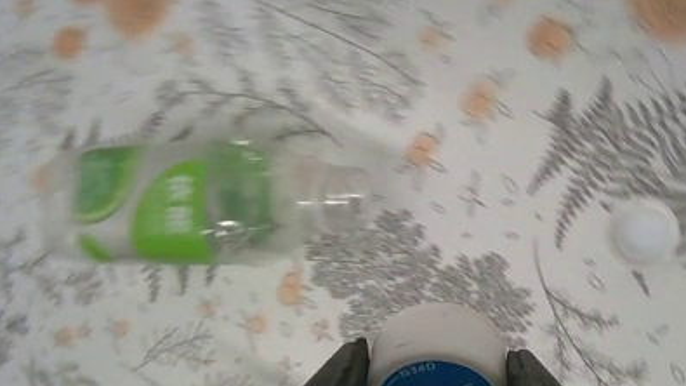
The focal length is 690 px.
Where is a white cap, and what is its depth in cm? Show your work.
Pixel: (645, 233)
Edge pixels: (610, 232), (679, 232)
Apparent size = 679 - 610 = 69 px
Actual size ≈ 2.9 cm
Distance = focal length * actual size / apparent size = 690 * 2.9 / 69 = 29.0 cm
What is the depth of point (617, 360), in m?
0.297
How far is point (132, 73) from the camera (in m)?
0.386
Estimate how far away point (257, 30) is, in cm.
36.1
